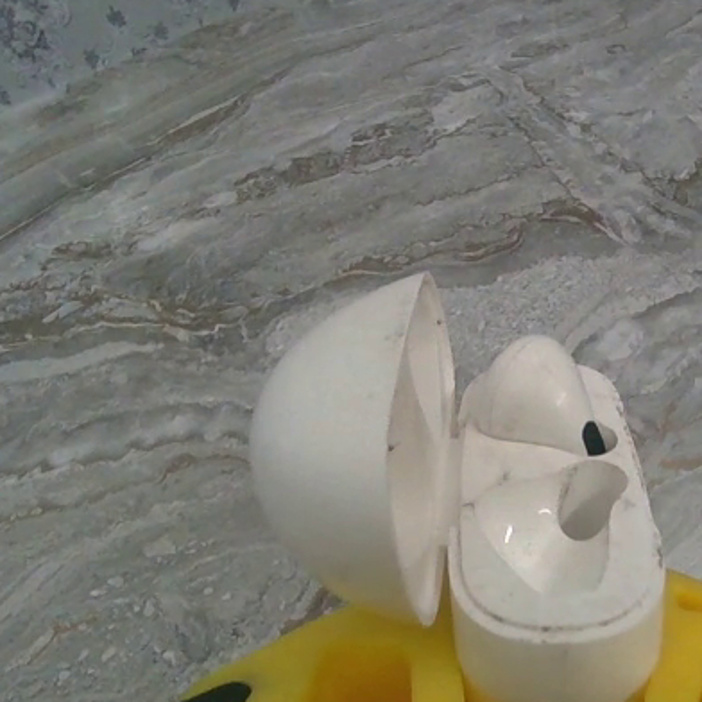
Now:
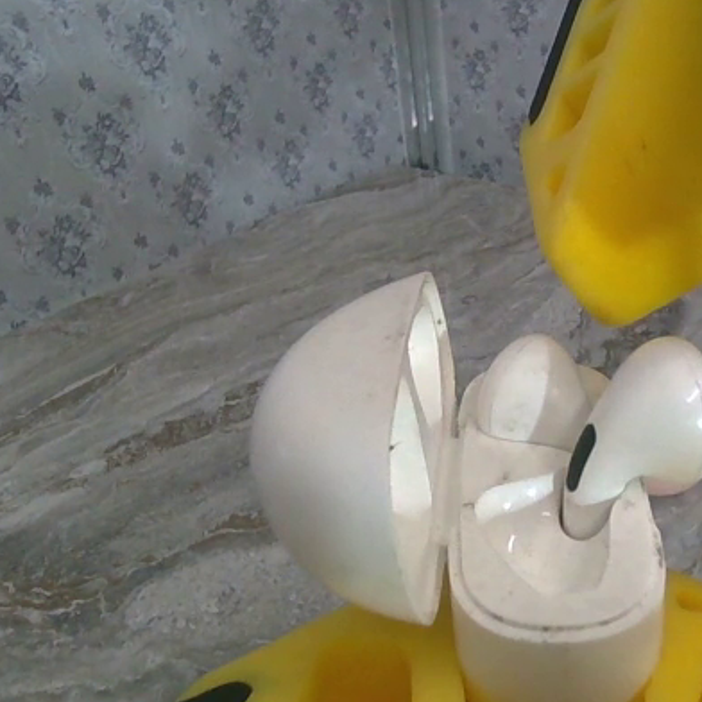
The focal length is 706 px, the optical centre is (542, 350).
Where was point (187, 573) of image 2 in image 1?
[323, 310]
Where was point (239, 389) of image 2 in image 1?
[366, 130]
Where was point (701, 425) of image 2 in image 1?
moved
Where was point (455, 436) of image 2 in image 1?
moved
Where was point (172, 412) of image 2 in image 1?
[299, 149]
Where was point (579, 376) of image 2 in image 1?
moved
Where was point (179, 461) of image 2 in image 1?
[309, 198]
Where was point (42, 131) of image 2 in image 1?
out of view
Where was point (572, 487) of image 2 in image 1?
moved
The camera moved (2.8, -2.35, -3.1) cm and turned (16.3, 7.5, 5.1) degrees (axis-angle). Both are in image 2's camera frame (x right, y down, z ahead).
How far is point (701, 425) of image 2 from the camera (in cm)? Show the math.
Same point in image 1: it moved, so can't triangulate
Estimated depth ≈ 6.9 cm
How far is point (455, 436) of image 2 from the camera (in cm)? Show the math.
Same point in image 1: it moved, so can't triangulate
Estimated depth ≈ 7.9 cm
